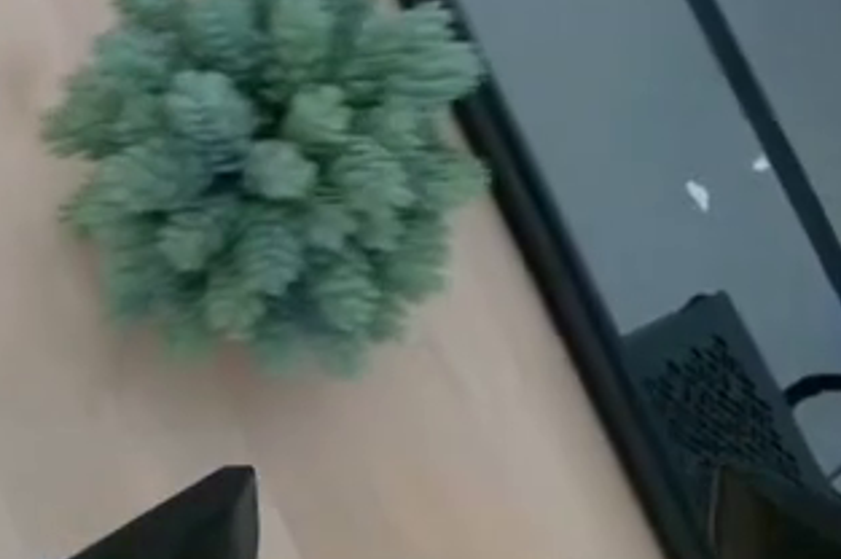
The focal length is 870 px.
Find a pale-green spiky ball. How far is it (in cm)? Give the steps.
Location: (261, 95)
Edges: (94, 50), (447, 238)
Apparent span = √((447 - 94)² + (238 - 50)²) = 400 px
Real span ≈ 12.9 cm
Depth = focal length · real span / apparent span = 870 · 12.9 / 400 = 28.1 cm
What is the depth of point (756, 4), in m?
1.741
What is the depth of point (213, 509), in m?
0.090
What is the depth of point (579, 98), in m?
1.531
